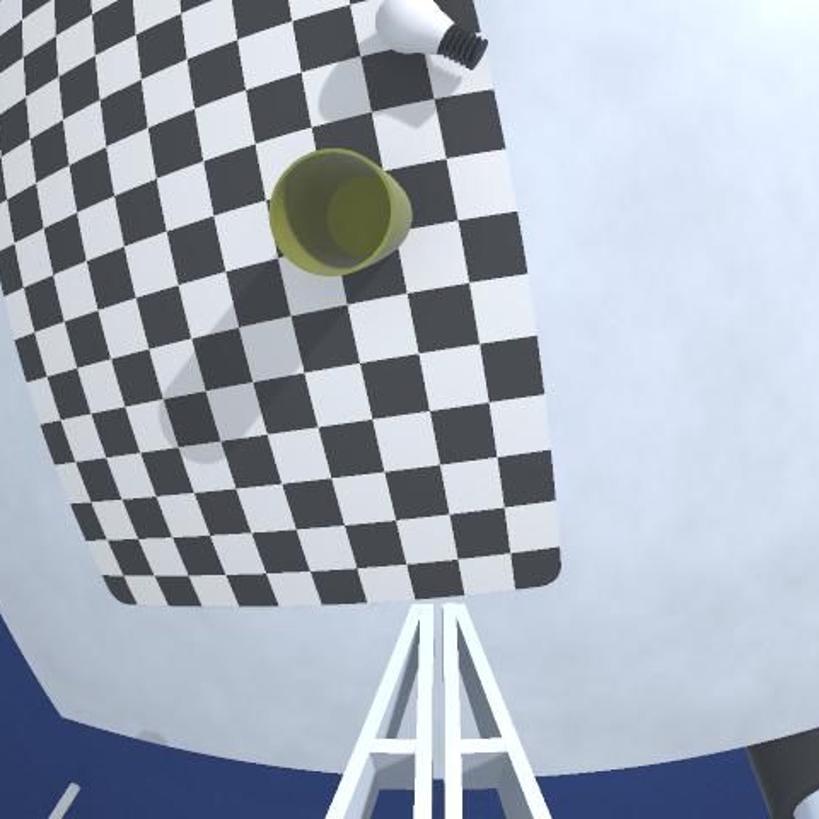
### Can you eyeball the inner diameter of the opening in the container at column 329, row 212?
36 mm

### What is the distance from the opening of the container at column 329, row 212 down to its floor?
54 mm

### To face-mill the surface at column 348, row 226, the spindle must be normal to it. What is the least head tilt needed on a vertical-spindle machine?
0 degrees

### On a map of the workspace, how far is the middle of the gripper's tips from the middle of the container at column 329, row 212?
85 mm

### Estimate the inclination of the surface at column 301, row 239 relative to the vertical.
1 degree

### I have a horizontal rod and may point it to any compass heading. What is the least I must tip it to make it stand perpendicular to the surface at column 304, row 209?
2 degrees

